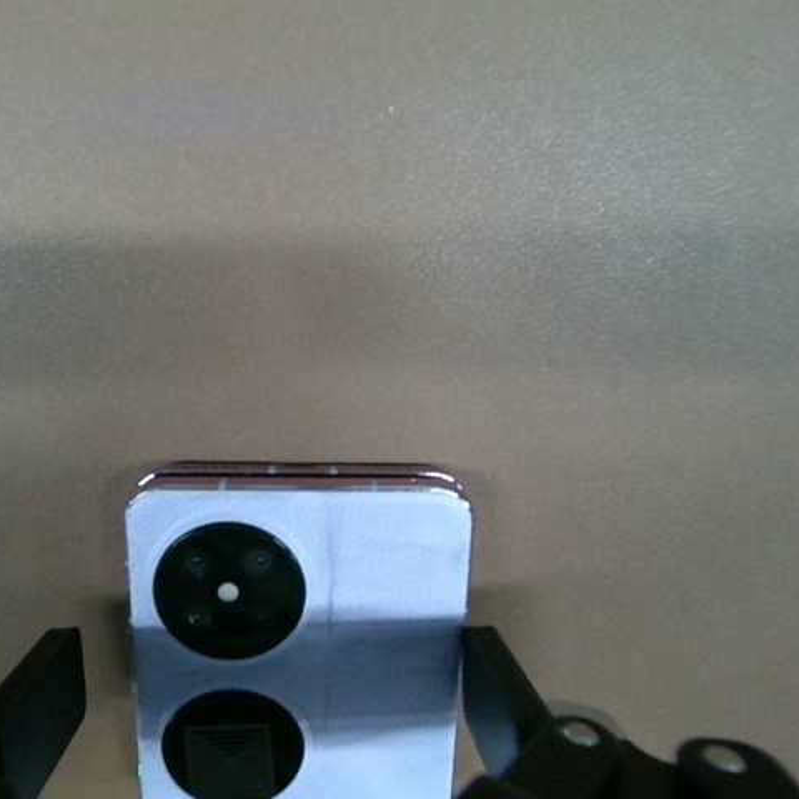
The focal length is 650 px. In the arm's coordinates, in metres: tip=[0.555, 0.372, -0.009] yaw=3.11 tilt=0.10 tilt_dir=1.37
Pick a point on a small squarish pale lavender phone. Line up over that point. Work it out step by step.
Small squarish pale lavender phone: at (293, 651)
Spot straight below the gripper: (272, 636)
Offset right in the image ≈ 0.007 m
Offset up in the image ≈ 0.012 m (measured parallel to the ground, though from here the point appears below the landing spot)
Image right, in the arm's axes = (cos(yaw), sin(yaw)) = (cos(3.11), sin(3.11)) = (-1.000, 0.032)
Image up, in the arm's axes = (-sin(yaw), cos(yaw)) = (-0.032, -1.000)
Move = offset right · image right + offset up · image up = 0.007 · (-1.000, 0.032) + 0.012 · (-0.032, -1.000) = (-0.007, -0.012) m
Goal = tip + move = (0.555, 0.372) + (-0.007, -0.012) = (0.548, 0.360) m
Distance to move = √((-0.007)² + (-0.012)²) = 0.014 m
Lined up before the move (within 0.02 m)? 0.014 < 0.02, so yes
